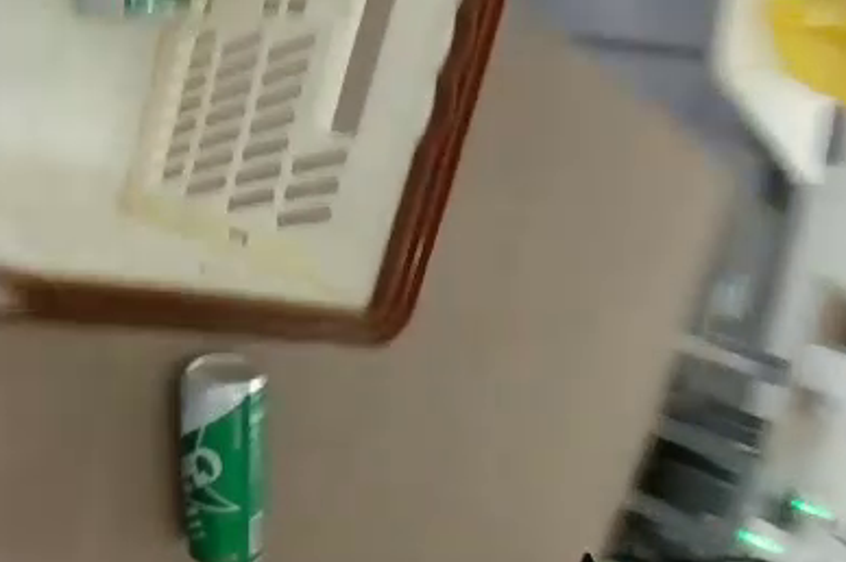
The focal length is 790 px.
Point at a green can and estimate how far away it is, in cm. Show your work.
Position in the image: (221, 462)
Edge pixels: (177, 462), (264, 462)
Apparent size = 264 - 177 = 87 px
True size ≈ 5.4 cm
Depth = focal length × true size / apparent size = 790 × 5.4 / 87 = 49.0 cm
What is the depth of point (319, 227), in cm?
30.4
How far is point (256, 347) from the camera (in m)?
0.512
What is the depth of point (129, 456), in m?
0.477
